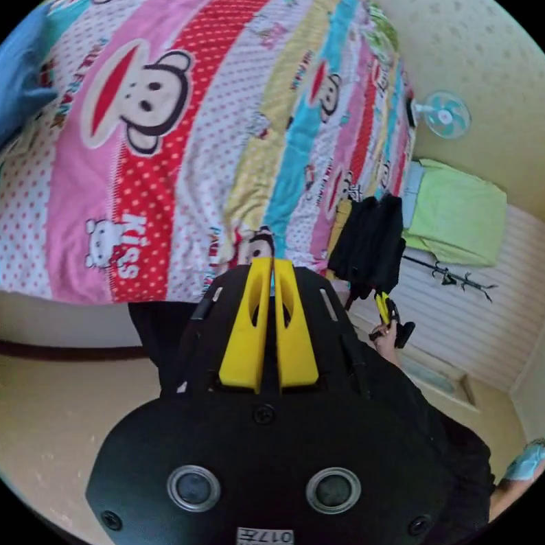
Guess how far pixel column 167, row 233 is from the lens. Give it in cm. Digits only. 28.7
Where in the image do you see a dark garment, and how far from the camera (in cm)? column 369, row 237, 60.3 centimeters
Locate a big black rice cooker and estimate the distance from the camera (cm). can't see any big black rice cooker
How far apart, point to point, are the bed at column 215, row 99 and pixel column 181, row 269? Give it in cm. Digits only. 31.2
